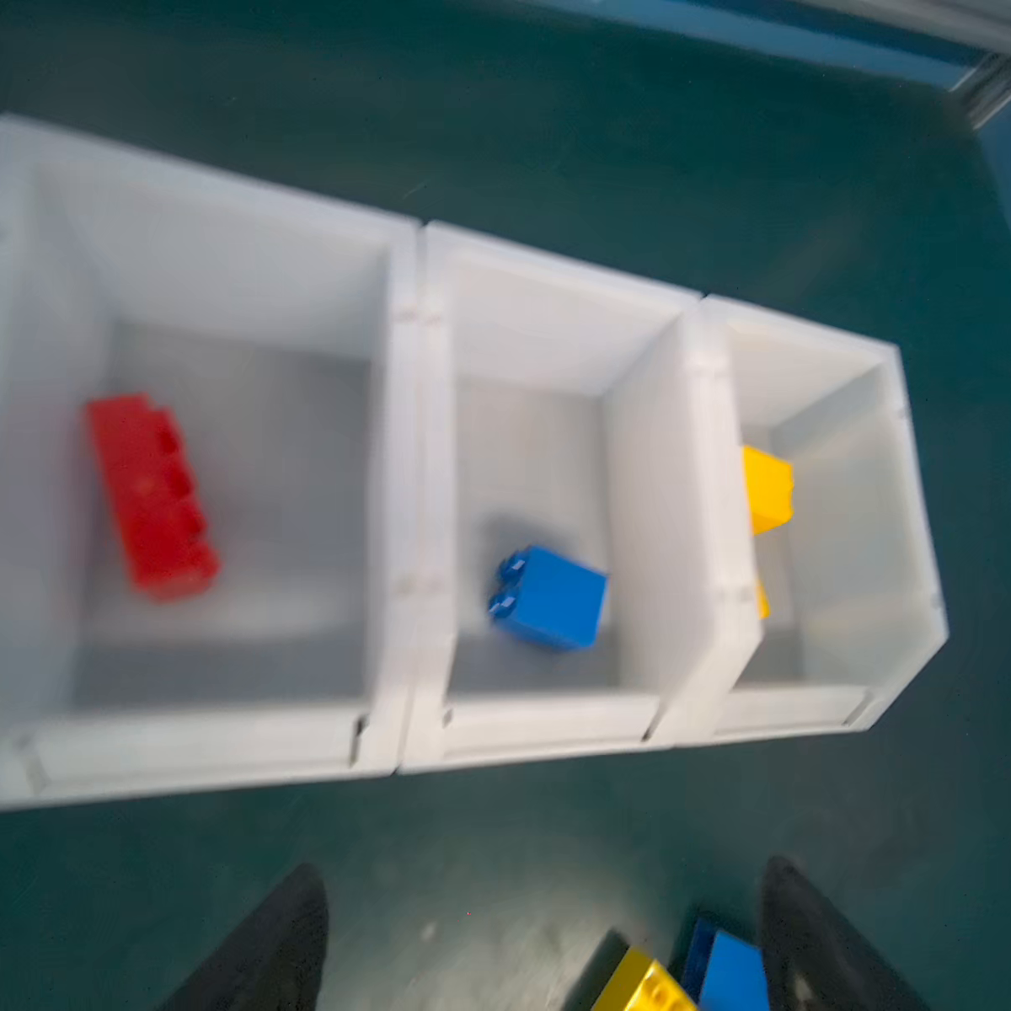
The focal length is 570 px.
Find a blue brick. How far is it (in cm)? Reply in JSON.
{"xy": [548, 599], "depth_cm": 23.3}
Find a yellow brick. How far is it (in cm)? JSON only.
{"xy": [765, 490], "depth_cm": 29.3}
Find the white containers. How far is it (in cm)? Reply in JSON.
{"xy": [408, 490], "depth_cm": 17.9}
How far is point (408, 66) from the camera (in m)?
0.305
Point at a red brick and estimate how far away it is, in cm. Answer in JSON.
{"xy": [149, 500], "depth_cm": 19.5}
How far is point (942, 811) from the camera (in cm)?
33.4
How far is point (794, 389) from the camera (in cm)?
30.3
